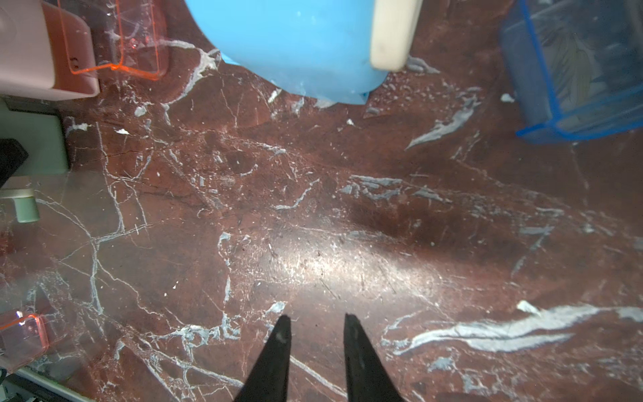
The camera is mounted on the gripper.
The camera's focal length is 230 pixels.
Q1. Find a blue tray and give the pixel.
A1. [574, 68]

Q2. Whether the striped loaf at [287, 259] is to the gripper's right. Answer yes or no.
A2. Can't see any striped loaf

